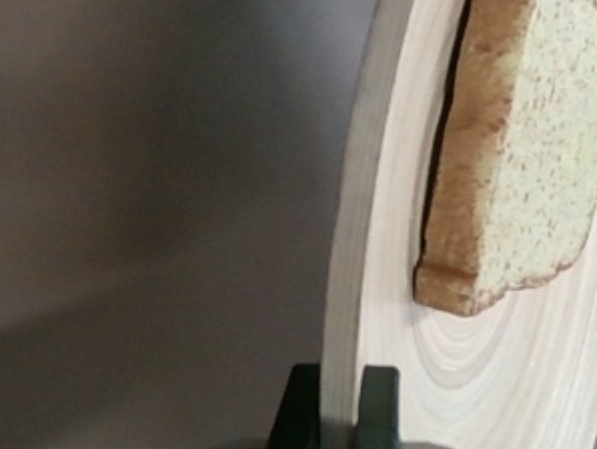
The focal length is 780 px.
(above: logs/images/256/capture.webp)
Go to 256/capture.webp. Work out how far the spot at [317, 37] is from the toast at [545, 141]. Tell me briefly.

Roughly 14.7 centimeters in a straight line.

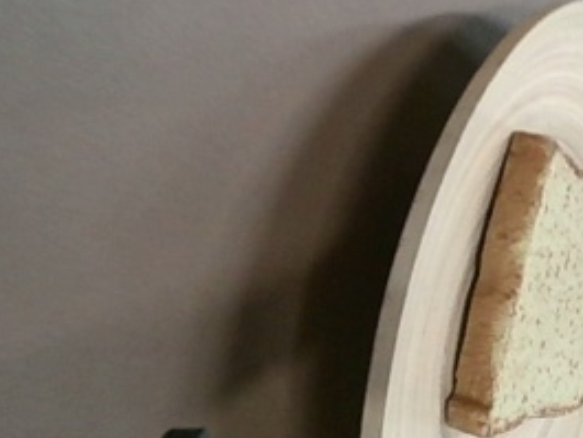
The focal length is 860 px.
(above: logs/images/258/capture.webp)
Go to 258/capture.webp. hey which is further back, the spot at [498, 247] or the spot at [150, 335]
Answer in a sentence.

That would be the spot at [498, 247].

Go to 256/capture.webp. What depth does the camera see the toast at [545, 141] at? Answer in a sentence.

Its depth is about 24.4 centimeters.

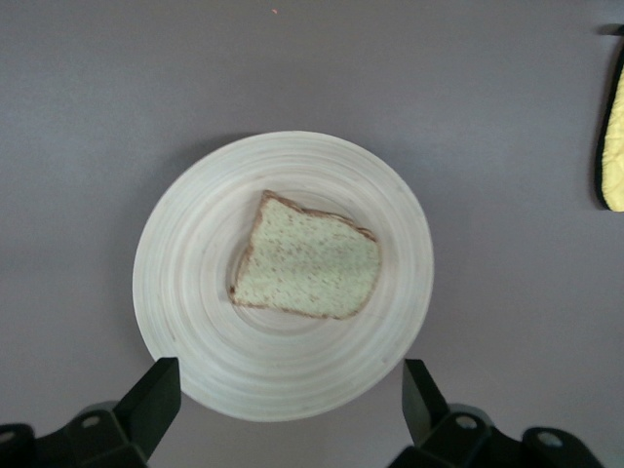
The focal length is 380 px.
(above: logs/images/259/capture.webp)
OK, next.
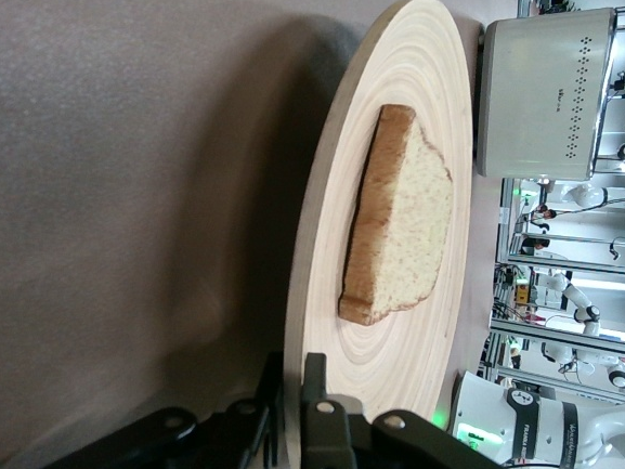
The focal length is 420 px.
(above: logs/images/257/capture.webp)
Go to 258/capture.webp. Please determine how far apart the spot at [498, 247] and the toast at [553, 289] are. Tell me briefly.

Roughly 4.5 centimeters.

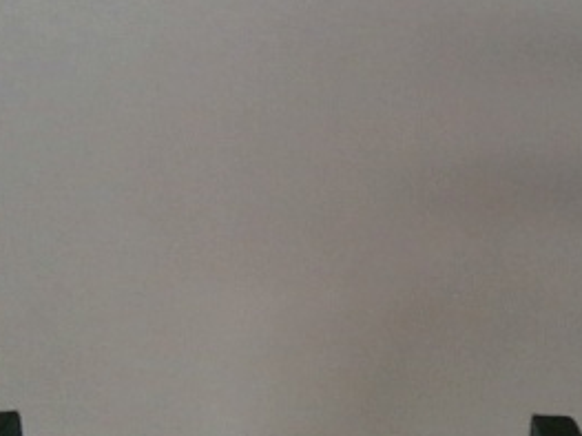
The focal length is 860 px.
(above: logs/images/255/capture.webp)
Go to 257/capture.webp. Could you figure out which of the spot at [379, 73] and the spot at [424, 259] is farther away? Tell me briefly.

The spot at [424, 259], by depth.

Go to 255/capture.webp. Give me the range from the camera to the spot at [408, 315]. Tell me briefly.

Roughly 66.9 centimeters.

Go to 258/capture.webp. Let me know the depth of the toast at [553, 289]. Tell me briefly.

34.0 centimeters or so.

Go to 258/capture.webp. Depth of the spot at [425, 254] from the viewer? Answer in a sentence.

It's about 25.6 centimeters away.

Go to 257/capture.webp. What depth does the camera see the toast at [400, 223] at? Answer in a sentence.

It's about 23.2 centimeters away.

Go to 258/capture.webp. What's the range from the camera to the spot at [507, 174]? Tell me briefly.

Maybe 31.4 centimeters.

